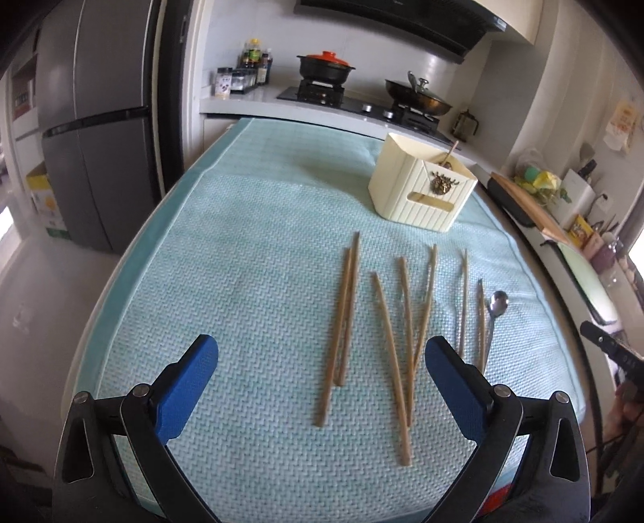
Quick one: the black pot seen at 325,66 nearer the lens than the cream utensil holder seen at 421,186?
No.
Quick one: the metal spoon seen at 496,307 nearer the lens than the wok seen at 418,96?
Yes.
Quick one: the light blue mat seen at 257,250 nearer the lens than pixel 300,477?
No.
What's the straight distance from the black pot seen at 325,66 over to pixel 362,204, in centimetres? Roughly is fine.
73 cm.
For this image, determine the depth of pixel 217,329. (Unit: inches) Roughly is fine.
9 in.
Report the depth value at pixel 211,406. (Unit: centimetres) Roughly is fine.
17 cm.
